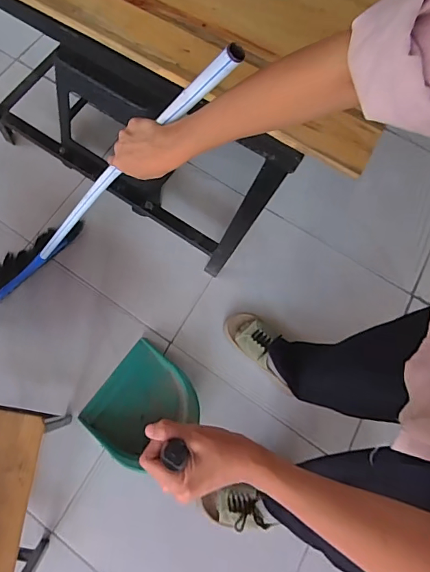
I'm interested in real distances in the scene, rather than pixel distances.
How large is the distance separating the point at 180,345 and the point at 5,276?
512 millimetres

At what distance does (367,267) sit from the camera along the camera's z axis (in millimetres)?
1351

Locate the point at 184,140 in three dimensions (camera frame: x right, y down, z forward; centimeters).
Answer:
(-3.4, -15.7, 42.2)

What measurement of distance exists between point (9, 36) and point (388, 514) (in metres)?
1.572

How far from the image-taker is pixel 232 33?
23.14 inches

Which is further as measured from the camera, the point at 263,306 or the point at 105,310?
the point at 263,306

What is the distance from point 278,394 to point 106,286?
0.527 metres

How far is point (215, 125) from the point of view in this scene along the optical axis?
0.397 metres

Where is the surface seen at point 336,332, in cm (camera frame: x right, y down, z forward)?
(32.1, 10.2, 131.9)

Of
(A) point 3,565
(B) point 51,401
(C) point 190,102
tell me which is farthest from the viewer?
(B) point 51,401

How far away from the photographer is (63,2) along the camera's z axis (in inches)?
21.40

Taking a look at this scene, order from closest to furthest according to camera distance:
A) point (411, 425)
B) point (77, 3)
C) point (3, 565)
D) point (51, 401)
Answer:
point (411, 425) → point (77, 3) → point (3, 565) → point (51, 401)

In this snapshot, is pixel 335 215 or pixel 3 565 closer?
pixel 3 565

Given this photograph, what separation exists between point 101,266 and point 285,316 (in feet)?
1.786

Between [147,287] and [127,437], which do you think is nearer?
[127,437]

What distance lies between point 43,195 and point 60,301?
42.4 cm

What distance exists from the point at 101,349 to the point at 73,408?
0.151 meters

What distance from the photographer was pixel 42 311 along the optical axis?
43.24 inches

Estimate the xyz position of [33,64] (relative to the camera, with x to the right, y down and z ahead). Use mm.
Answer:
(-635, -776, 1267)

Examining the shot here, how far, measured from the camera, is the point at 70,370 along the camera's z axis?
110.0 centimetres

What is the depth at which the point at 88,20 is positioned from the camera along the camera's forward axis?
21.56 inches

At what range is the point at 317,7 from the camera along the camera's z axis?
2.070 feet

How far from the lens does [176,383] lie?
1.118 meters
